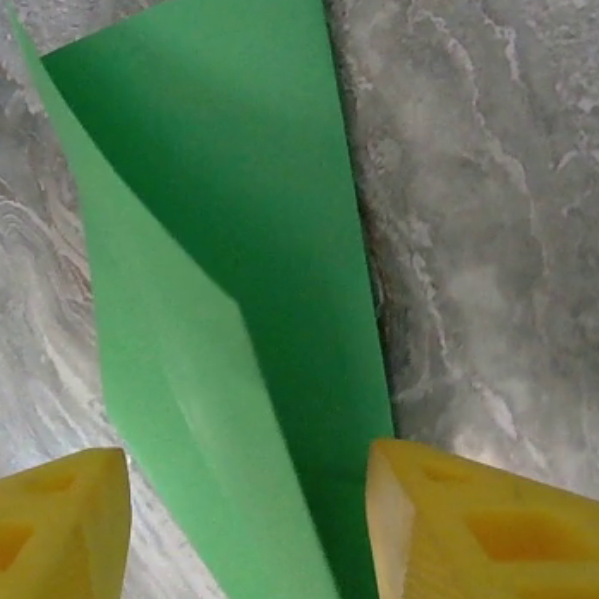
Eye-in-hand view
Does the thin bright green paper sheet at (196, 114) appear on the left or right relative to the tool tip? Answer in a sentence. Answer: Aligning the TCP with the thin bright green paper sheet at (196, 114) requires a shift to the left.
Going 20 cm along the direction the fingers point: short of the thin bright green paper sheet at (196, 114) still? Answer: No
